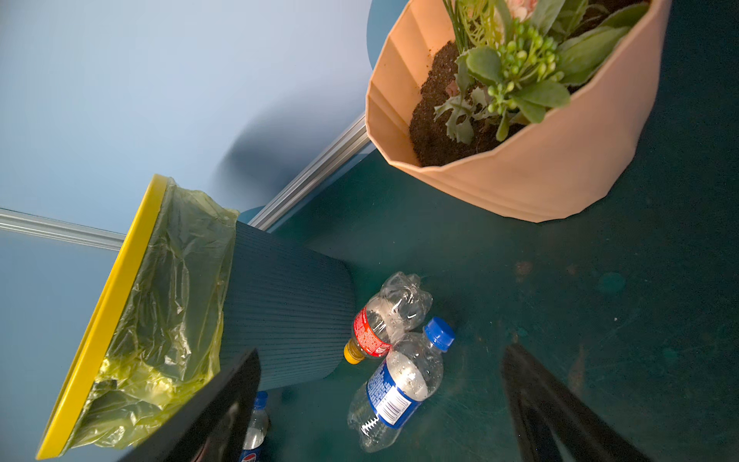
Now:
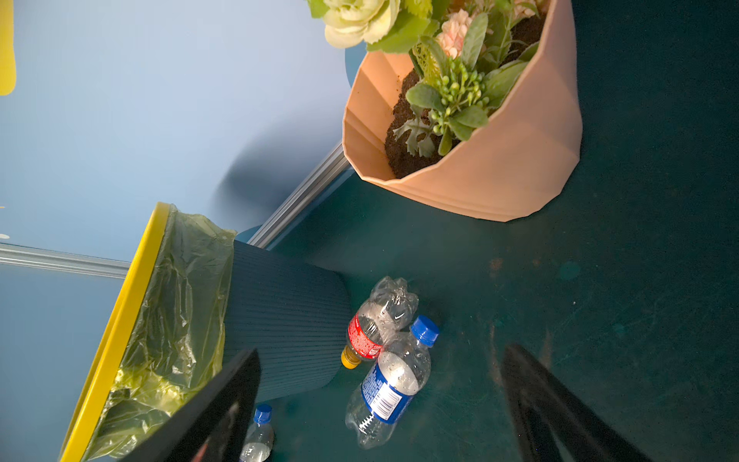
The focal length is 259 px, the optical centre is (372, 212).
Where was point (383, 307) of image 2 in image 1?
[395, 305]
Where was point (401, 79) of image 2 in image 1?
[433, 54]
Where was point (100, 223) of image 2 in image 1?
[95, 192]
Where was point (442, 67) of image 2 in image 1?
[505, 30]
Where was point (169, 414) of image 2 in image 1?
[160, 407]
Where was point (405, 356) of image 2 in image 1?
[415, 358]
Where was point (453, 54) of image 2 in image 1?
[520, 16]
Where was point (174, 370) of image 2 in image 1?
[167, 360]
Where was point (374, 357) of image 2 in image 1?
[381, 356]
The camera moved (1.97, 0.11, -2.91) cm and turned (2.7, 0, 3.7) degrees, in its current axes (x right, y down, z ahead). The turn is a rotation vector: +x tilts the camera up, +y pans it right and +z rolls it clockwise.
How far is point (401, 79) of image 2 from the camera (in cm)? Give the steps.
Same point in image 1: (433, 54)
Lens distortion: small, but non-square pixels can throw off triangulation
Estimated depth ~ 31.2 cm
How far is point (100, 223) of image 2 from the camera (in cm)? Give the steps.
Same point in image 1: (95, 192)
Lens distortion: small
Without the rotation = (95, 192) rotated by (-2.7, 0, -3.7) degrees = (95, 222)
Disparity in x = 95 - 100 = -5 px, too small to triangulate
Estimated depth ~ 58.6 cm
